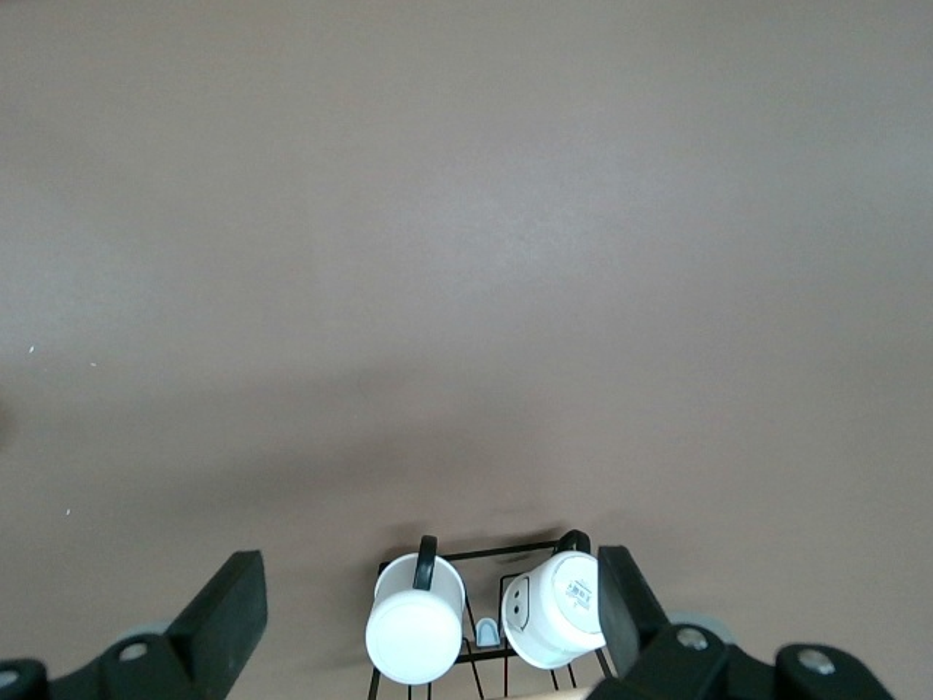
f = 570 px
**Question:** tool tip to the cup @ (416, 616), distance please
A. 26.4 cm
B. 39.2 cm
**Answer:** B.

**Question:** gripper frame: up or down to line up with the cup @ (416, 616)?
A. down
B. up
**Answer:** A.

